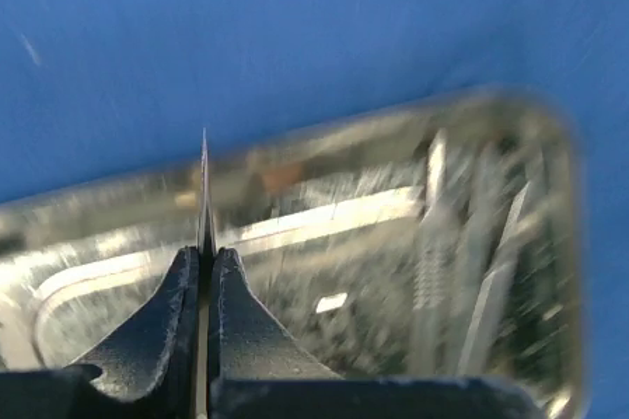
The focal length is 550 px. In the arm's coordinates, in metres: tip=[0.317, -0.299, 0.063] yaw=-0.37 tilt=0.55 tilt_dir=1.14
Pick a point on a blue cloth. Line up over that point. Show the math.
Blue cloth: at (27, 6)
Where the gripper would land: (213, 198)
Offset right in the picture ≈ -0.057 m
Offset up in the picture ≈ 0.065 m
Picture right, in the arm's axes = (cos(yaw), sin(yaw)) = (cos(-0.37), sin(-0.37)) = (0.932, -0.362)
Picture up, in the arm's axes = (-sin(yaw), cos(yaw)) = (0.362, 0.932)
Move = offset right × picture right + offset up × picture up = -0.057 × (0.932, -0.362) + 0.065 × (0.362, 0.932) = (-0.030, 0.081) m
New position = tip + move = (0.317, -0.299) + (-0.030, 0.081) = (0.287, -0.218) m
Distance to move = √((-0.030)² + 0.081²) = 0.086 m
Lined up before the move (within 0.02 m)? 0.086 ≥ 0.02, so no
